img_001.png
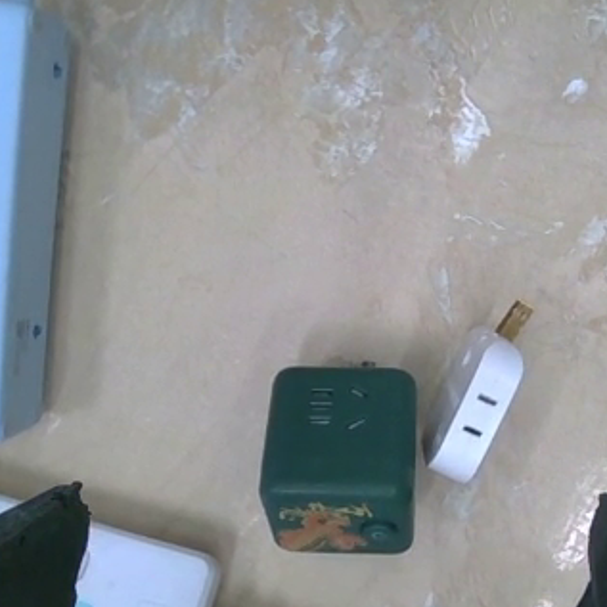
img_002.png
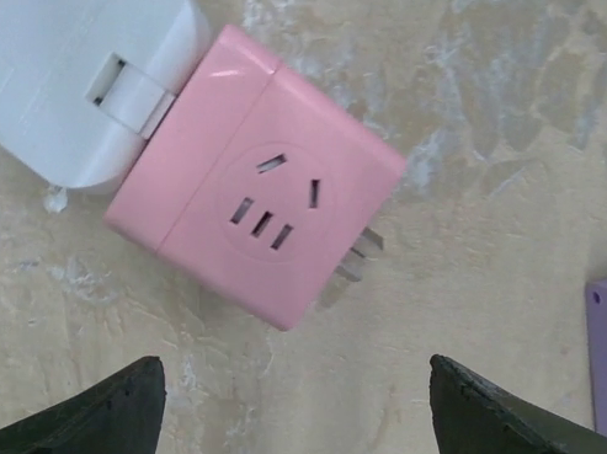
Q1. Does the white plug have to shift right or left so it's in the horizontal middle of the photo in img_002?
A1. right

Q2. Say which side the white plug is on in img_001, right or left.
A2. right

